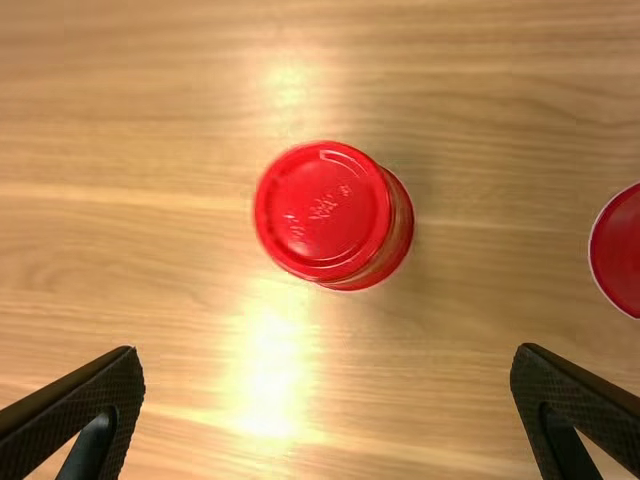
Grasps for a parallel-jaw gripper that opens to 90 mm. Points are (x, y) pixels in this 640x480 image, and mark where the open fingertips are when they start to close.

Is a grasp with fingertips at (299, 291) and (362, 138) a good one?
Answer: Yes

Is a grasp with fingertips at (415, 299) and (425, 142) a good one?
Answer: No

